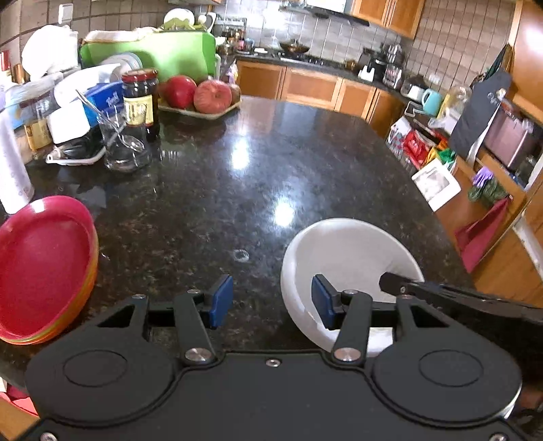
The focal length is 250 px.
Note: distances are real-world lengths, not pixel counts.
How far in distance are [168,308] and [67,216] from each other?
0.856ft

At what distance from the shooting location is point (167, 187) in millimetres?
327

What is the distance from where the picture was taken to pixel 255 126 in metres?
0.51

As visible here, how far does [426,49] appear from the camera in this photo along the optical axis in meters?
1.95

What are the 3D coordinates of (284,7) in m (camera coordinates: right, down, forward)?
(0.101, -2.371, 2.079)

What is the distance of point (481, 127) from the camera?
1.10 m

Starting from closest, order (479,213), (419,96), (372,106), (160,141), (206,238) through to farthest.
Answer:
(206,238) < (160,141) < (479,213) < (419,96) < (372,106)

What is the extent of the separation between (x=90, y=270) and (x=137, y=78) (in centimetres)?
31.4

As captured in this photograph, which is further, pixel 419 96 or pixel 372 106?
pixel 372 106

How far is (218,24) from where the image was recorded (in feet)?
7.10

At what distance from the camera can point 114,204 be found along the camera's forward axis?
0.942 ft

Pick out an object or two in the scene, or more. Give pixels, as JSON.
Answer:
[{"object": "red plates", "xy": [41, 264]}]

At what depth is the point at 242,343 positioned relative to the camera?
203 mm

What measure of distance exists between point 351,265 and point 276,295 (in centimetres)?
8.0

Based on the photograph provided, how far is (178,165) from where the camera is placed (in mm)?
367

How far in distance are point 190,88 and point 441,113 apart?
6.931ft

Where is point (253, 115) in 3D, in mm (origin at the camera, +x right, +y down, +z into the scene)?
(-50, -242, 550)
